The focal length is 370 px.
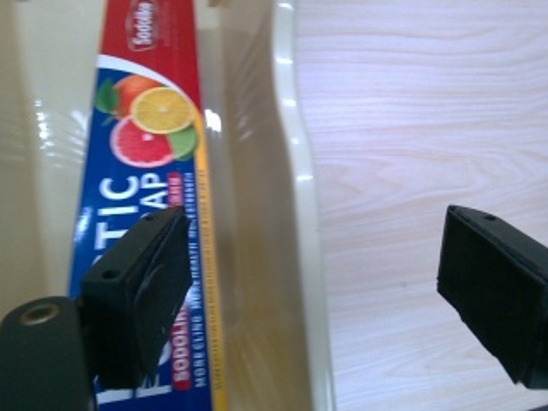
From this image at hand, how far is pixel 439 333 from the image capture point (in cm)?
34.4

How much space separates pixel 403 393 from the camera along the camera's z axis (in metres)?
0.34

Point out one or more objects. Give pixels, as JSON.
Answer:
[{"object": "box", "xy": [139, 197]}]

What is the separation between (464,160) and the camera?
13.39 inches

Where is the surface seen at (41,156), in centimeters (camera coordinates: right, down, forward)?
(-16.2, -3.4, 26.0)

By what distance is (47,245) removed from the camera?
0.26 metres

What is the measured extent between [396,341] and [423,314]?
36 millimetres

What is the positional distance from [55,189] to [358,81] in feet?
0.82

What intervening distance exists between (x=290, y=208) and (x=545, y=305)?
0.09 metres

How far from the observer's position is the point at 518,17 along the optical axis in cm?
34.5

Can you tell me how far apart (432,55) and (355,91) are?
82mm

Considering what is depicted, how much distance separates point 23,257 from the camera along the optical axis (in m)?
0.24

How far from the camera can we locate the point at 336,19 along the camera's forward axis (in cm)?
30.5

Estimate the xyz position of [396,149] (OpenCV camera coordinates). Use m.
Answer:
(0.107, -0.049, 0.324)

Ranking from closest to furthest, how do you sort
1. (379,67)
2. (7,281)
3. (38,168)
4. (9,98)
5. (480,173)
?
(7,281) → (9,98) → (38,168) → (379,67) → (480,173)

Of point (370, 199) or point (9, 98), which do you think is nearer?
point (9, 98)

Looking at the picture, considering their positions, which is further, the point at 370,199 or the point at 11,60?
the point at 370,199

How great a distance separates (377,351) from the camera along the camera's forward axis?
0.33 m
